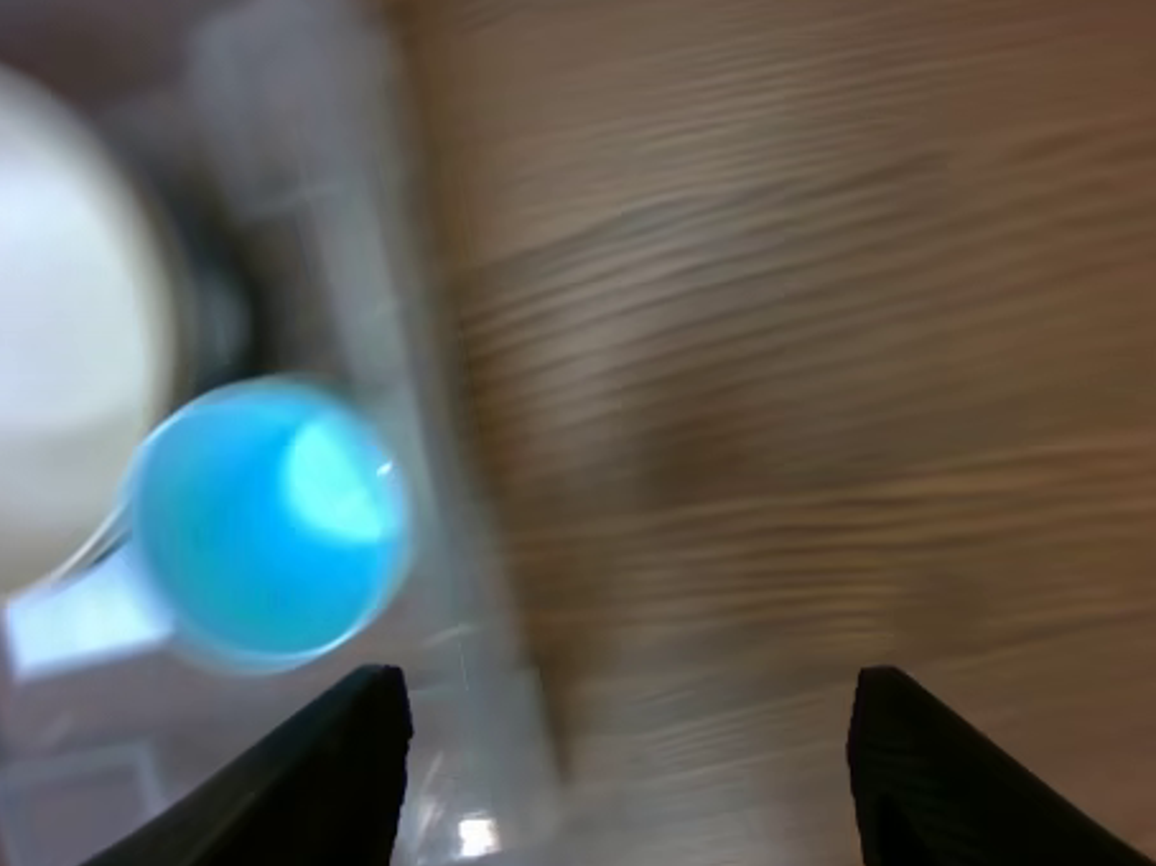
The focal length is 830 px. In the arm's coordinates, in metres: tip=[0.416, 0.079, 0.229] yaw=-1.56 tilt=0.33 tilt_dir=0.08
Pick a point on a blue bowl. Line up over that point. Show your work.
Blue bowl: pixel (268, 505)
Going straight down, the gripper lands at: (631, 443)
Gap right in the image ≈ -0.116 m
Gap up in the image ≈ -0.013 m
Image right, in the arm's axes = (cos(yaw), sin(yaw)) = (cos(-1.56), sin(-1.56)) = (0.011, -1.000)
Image up, in the arm's axes = (-sin(yaw), cos(yaw)) = (1.000, 0.011)
Move = gap right × image right + gap up × image up = -0.116 × (0.011, -1.000) + (-0.013) × (1.000, 0.011) = (-0.014, 0.116) m
Goal = tip + move = (0.416, 0.079) + (-0.014, 0.116) = (0.402, 0.195) m
Distance to move = √((-0.014)² + 0.116²) = 0.117 m
Lined up to begin with (within 0.02 m)? 0.117 ≥ 0.02, so no
